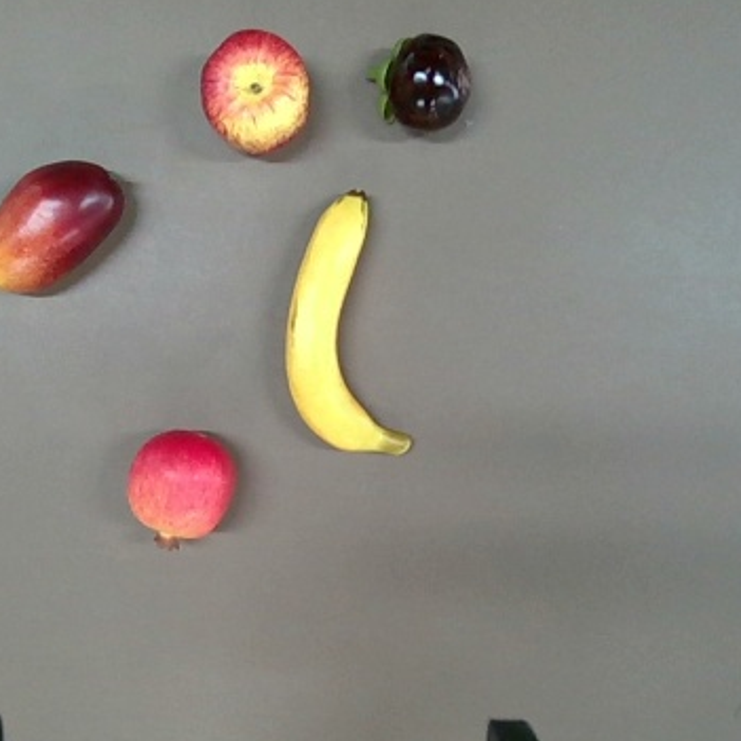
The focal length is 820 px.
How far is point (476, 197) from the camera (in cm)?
59.8
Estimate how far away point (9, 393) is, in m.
0.631
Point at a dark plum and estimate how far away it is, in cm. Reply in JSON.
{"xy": [423, 79], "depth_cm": 53.7}
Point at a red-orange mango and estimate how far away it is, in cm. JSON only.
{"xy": [43, 229], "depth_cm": 55.7}
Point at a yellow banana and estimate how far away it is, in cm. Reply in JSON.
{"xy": [328, 328], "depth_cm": 58.3}
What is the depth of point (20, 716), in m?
0.675
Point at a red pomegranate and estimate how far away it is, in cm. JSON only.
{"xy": [184, 486], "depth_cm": 57.3}
